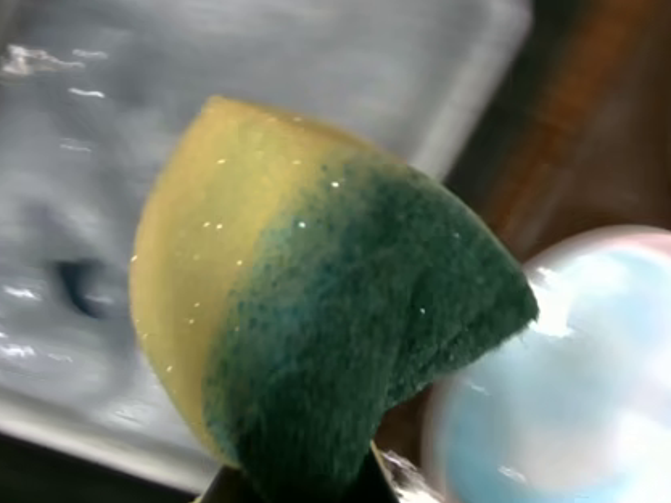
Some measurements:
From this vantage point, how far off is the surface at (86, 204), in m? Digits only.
0.20
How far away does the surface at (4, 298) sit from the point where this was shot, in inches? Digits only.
8
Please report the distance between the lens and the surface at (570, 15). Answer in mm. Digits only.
235
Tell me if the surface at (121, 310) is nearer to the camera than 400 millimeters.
Yes
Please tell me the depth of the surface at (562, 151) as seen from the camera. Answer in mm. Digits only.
250
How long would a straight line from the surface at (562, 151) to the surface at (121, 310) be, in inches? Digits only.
8
